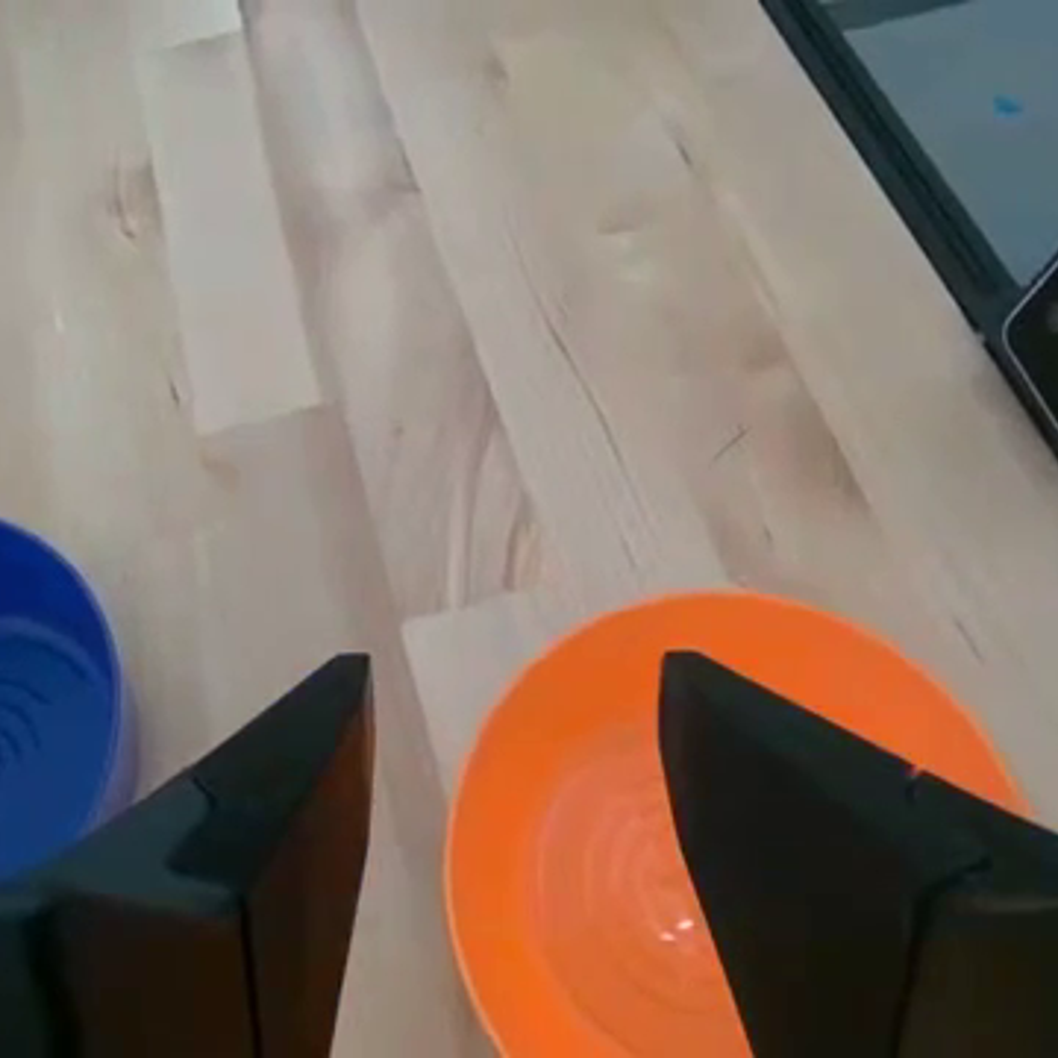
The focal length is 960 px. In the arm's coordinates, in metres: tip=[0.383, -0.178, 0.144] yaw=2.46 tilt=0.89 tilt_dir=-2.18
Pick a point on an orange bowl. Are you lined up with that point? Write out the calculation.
Orange bowl: pixel (577, 921)
Where the gripper would land if lowered straight down: (529, 904)
Offset right in the image ≈ 0.011 m
Offset up in the image ≈ -0.003 m
Image right, in the arm's axes = (cos(yaw), sin(yaw)) = (cos(2.46), sin(2.46)) = (-0.777, 0.630)
Image up, in the arm's axes = (-sin(yaw), cos(yaw)) = (-0.630, -0.777)
Move = offset right * image right + offset up * image up = 0.011 * (-0.777, 0.630) + (-0.003) * (-0.630, -0.777) = (-0.007, 0.009) m
New position = tip + move = (0.383, -0.178) + (-0.007, 0.009) = (0.376, -0.169) m
Distance to move = sqrt((-0.007)^2 + 0.009^2) = 0.011 m
Lined up (within 0.02 m)? 0.011 < 0.02, so yes
